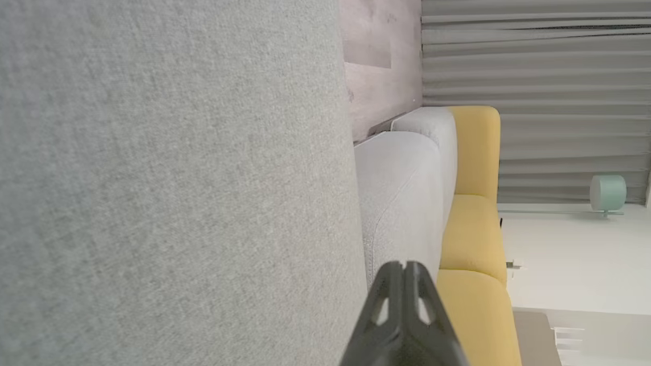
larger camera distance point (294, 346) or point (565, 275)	point (565, 275)
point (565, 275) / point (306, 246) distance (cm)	234
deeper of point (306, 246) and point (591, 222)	point (591, 222)
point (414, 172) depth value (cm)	102
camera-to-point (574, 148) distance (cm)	318
